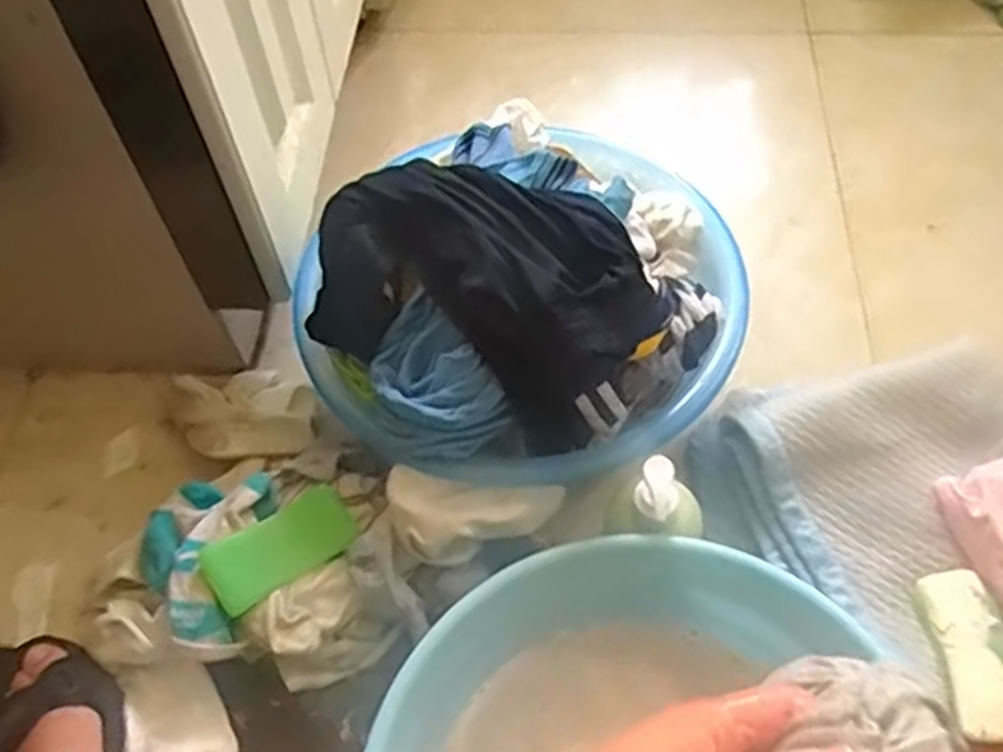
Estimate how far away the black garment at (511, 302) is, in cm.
65.4
